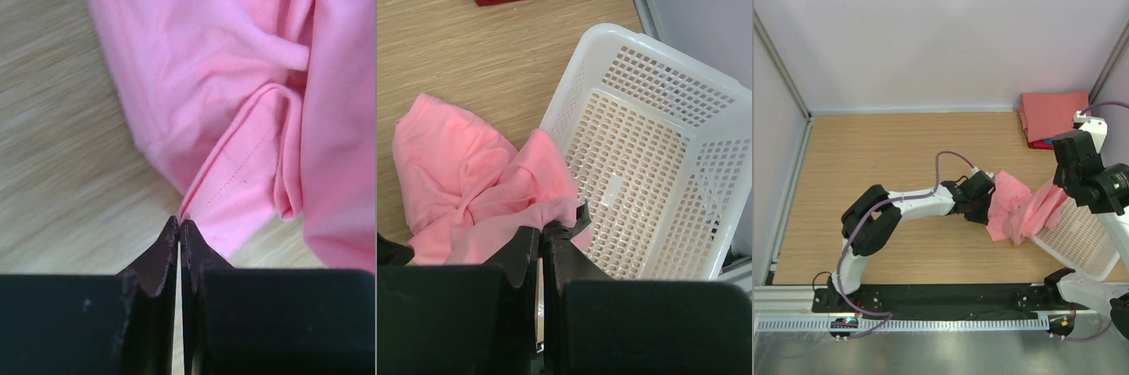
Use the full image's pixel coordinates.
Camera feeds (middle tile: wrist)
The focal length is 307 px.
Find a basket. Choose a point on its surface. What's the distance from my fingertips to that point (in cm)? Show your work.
Where the fingertips would meet: pixel (542, 223), depth ≈ 14.9 cm
Basket: pixel (639, 164), depth ≈ 46.7 cm
Ahead = object depth - fingertip depth = 46.7 - 14.9 = 31.8 cm
Right of the fingertips ≈ 14.3 cm
Down from the fingertips ≈ -5.3 cm
Total distance = √(ahead² + right² + down²) = √(31.8² + 14.3² + (-5.3)²) = 35.3 cm
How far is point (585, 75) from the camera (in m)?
0.410
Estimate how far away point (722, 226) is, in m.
0.376
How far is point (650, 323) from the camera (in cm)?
3.1
